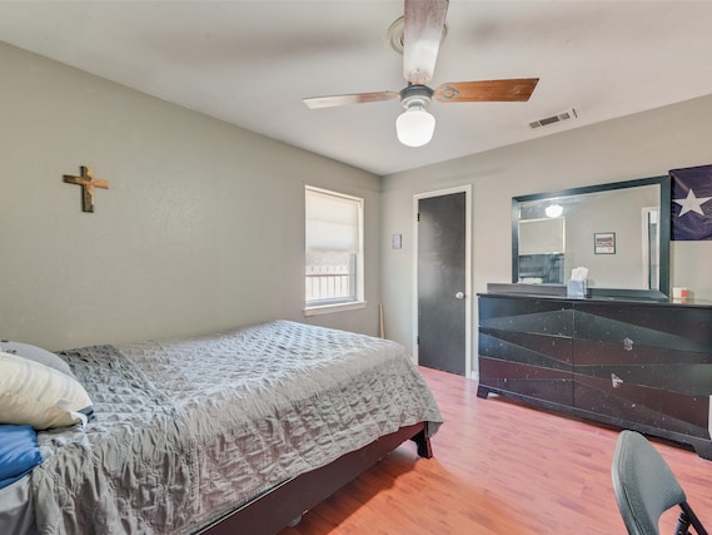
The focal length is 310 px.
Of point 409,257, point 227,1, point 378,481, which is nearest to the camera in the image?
point 227,1

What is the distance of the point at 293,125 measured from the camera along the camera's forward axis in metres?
2.83

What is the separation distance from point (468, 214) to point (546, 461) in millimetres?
2389

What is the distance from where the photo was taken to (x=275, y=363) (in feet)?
5.86

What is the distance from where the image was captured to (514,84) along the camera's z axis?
1.53 meters

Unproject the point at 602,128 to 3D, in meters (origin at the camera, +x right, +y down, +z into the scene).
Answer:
(2.15, -1.21, 2.61)

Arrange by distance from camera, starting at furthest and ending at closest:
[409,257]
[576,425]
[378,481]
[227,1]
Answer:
[409,257]
[576,425]
[378,481]
[227,1]

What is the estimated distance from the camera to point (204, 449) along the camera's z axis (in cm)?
120

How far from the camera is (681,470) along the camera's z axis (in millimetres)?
1840

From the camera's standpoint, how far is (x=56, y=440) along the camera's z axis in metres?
1.03

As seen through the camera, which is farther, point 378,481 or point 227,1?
point 378,481

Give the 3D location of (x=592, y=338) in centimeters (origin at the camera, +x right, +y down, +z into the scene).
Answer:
(185, 55, 235)

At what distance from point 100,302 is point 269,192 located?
161cm

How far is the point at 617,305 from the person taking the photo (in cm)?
223

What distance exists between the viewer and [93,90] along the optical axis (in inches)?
86.0

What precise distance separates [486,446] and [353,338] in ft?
3.95

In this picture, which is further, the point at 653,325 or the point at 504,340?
the point at 504,340

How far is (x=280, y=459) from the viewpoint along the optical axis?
1394 millimetres

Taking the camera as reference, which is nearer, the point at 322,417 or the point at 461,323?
the point at 322,417

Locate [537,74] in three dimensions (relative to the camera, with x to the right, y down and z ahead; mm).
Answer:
(1183, -1252, 1976)

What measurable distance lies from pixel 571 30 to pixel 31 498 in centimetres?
285

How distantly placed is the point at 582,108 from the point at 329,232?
8.69 feet

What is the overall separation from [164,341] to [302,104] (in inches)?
80.7
